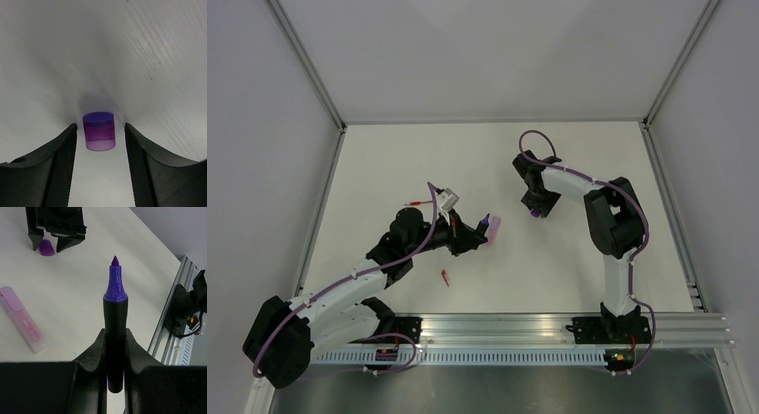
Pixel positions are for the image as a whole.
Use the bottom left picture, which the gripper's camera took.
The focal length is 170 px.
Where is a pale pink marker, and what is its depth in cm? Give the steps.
Pixel: (20, 320)
Edge pixels: (1, 287), (42, 350)
Size in pixels = sqrt((42 - 1)^2 + (350 - 287)^2) = 75 px
True size: about 11.4 cm
Depth = focal length * true size / size in pixels = 170 * 11.4 / 75 = 25.8 cm
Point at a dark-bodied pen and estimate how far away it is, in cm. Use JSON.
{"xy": [115, 315], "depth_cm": 10.8}
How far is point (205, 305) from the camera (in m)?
0.415
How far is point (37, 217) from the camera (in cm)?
24.3
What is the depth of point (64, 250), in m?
0.370
